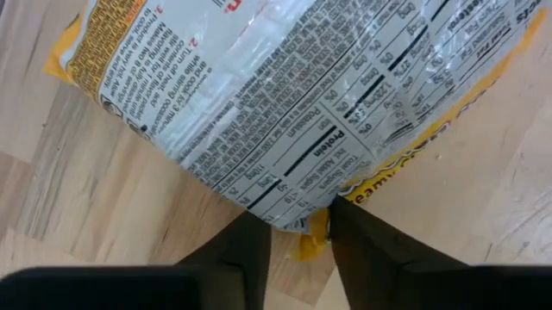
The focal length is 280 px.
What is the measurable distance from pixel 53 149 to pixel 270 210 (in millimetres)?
98

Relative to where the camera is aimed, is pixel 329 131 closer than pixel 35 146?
Yes

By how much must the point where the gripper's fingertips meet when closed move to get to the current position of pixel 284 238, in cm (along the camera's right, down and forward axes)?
(-0.7, 1.5, 0.7)

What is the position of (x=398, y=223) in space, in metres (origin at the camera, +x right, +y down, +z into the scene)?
(0.050, 0.028, 0.116)

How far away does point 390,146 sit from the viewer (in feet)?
0.242

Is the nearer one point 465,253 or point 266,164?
point 266,164

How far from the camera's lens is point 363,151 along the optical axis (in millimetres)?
72

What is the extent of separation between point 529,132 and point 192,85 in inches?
5.19

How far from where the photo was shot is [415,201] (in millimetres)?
116

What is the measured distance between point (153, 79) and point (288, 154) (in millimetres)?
38

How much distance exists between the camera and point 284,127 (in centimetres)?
6.9

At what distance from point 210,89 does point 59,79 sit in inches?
3.36

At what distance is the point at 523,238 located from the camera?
0.117 metres

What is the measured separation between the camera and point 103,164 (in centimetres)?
11.4

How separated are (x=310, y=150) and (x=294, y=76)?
0.062 feet

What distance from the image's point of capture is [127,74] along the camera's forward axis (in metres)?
0.070

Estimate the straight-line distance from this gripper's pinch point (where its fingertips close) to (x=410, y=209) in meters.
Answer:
0.046

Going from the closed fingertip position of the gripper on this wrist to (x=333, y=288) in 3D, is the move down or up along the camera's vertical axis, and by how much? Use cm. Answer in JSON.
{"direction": "down", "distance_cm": 3.7}

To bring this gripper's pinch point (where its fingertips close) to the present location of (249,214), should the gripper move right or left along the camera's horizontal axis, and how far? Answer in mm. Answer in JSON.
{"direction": "left", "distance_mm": 19}

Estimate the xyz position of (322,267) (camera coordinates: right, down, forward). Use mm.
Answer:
(19, 46, 118)

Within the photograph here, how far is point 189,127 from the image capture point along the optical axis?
7.0 centimetres

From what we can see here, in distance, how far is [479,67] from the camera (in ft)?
0.228

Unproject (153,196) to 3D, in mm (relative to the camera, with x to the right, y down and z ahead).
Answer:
(-51, 16, 115)

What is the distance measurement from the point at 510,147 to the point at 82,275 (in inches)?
5.70

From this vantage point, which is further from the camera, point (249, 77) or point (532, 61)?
point (532, 61)
